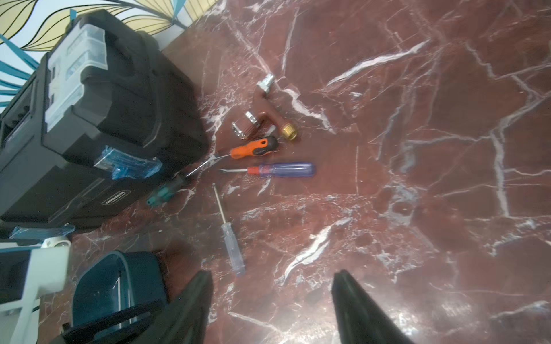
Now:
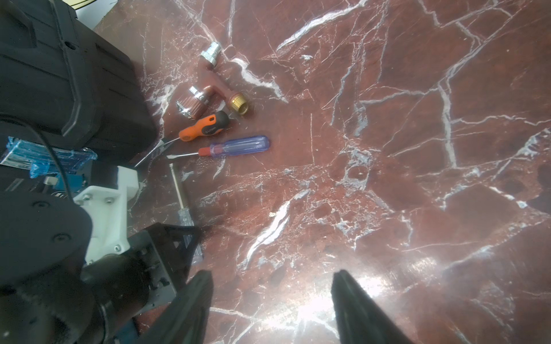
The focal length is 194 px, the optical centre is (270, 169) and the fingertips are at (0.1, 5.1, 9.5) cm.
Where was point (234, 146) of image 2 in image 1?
[281, 169]
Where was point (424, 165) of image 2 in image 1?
[472, 210]
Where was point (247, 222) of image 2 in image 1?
[287, 241]
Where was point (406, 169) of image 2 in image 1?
[454, 211]
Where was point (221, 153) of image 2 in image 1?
[268, 173]
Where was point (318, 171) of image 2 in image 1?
[362, 201]
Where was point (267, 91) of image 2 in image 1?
[316, 121]
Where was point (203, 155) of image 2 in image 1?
[250, 173]
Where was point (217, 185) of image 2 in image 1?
[261, 201]
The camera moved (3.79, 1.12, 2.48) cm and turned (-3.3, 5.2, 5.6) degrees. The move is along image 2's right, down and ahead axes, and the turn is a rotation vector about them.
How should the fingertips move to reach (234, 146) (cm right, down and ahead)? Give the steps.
Same point in image 1: (281, 169)
Lens distortion: small
Without the rotation = (281, 169) rotated by (3.3, -5.2, -5.6) degrees = (263, 158)
Disparity in x = 263 − 234 = 29 px
Pixels from centre = 263 − 270 = -7 px
Depth = (focal length × move right − pixels from centre × move ahead) / disparity = (194 × 3.79 − (-7) × 2.48) / 29 = (735.26 − (-17.36)) / 29 = 752.62 / 29 = 26.0 cm
Right of the camera ≈ -4.9 cm
Down from the camera ≈ -2.9 cm
From the fingertips = (right, down, depth) − fingertips = (-4.9, -2.9, 26.0) − (0.1, 5.1, 9.5) = (-5.0, -8.0, 16.5) cm
Between the fingers? no
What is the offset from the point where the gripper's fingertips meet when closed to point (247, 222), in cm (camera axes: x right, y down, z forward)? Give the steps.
Same point in image 1: (287, 241)
Lens distortion: small
Without the rotation = (287, 241) rotated by (3.3, -5.2, -5.6) degrees = (275, 227)
Disparity in x = 275 − 247 = 28 px
Pixels from centre = 275 − 270 = 5 px
Depth = (focal length × move right − pixels from centre × move ahead) / disparity = (194 × 3.79 − 5 × 2.48) / 28 = (735.26 − 12.4) / 28 = 722.86 / 28 = 25.8 cm
Right of the camera ≈ -3.1 cm
Down from the camera ≈ 6.6 cm
From the fingertips = (right, down, depth) − fingertips = (-3.1, 6.6, 25.8) − (0.1, 5.1, 9.5) = (-3.2, 1.5, 16.3) cm
Between the fingers? no
